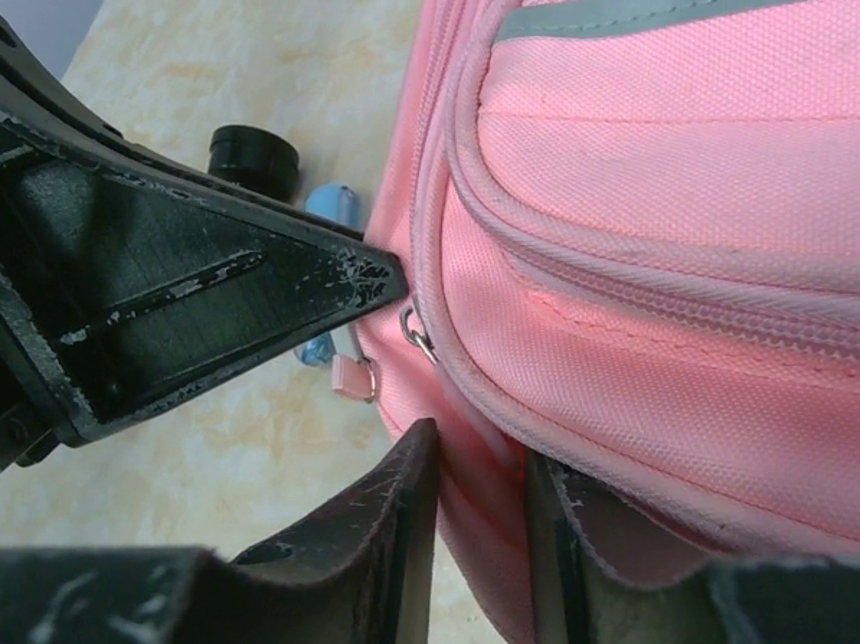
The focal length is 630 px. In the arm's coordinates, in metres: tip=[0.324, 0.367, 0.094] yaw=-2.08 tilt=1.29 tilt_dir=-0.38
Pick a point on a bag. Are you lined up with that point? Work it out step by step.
Bag: at (744, 211)
Spot straight below the gripper: (483, 431)
Gap right in the picture ≈ 0.064 m
Gap up in the picture ≈ 0.022 m
Picture right, in the arm's axes = (cos(yaw), sin(yaw)) = (cos(-2.08), sin(-2.08)) = (-0.487, -0.873)
Picture up, in the arm's axes = (-sin(yaw), cos(yaw)) = (0.873, -0.487)
Move = gap right * picture right + gap up * picture up = 0.064 * (-0.487, -0.873) + 0.022 * (0.873, -0.487) = (-0.012, -0.067) m
Goal = tip + move = (0.324, 0.367) + (-0.012, -0.067) = (0.312, 0.300) m
Length of the move = sqrt((-0.012)^2 + (-0.067)^2) = 0.068 m
Lined up (within 0.02 m)? 0.068 >= 0.02, so no
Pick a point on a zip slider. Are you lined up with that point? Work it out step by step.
Zip slider: at (417, 337)
Spot straight below the gripper: (483, 431)
Gap right in the picture ≈ -0.012 m
Gap up in the picture ≈ 0.022 m
Picture right, in the arm's axes = (cos(yaw), sin(yaw)) = (cos(-2.08), sin(-2.08)) = (-0.487, -0.873)
Picture up, in the arm's axes = (-sin(yaw), cos(yaw)) = (0.873, -0.487)
Move = gap right * picture right + gap up * picture up = -0.012 * (-0.487, -0.873) + 0.022 * (0.873, -0.487) = (0.025, 0.000) m
Goal = tip + move = (0.324, 0.367) + (0.025, 0.000) = (0.349, 0.367) m
Length of the move = sqrt(0.025^2 + 0.000^2) = 0.025 m
Lined up (within 0.02 m)? 0.025 >= 0.02, so no
